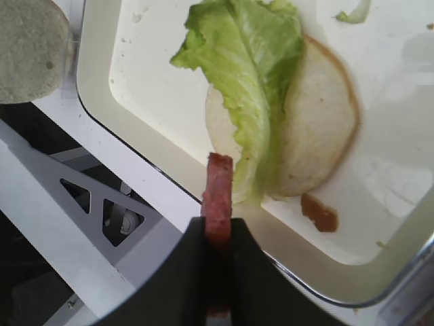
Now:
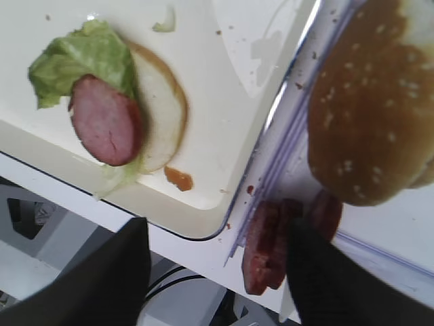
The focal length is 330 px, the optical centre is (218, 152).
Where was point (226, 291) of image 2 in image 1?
out of view
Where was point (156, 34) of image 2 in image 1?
[338, 24]
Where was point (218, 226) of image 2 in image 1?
[372, 292]
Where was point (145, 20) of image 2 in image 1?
[330, 6]
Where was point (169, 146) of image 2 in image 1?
[322, 168]
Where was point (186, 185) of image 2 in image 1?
[328, 225]
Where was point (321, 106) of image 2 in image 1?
out of view
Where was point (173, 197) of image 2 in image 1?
[304, 237]
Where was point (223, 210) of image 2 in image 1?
[376, 271]
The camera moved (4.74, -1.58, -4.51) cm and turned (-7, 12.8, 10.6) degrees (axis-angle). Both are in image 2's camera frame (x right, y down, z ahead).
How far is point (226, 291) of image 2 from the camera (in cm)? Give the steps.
In image 1: out of view, so can't triangulate
Estimated depth ≈ 49.6 cm
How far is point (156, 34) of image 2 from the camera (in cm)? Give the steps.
In image 1: (338, 24)
Lens distortion: small
Corrected for the turn = (338, 24) rotated by (7, -12.8, -10.6) degrees = (235, -31)
Parallax in x = 235 − 156 = 79 px
Pixels from centre = 235 − 218 = 17 px
Depth = (focal length × move right − pixels from centre × move ahead) ÷ parallax = (330 × 4.74 − 17 × (-4.51)) ÷ 79 = (1564.2 − (-76.67)) ÷ 79 = 1640.87 ÷ 79 = 20.8 cm
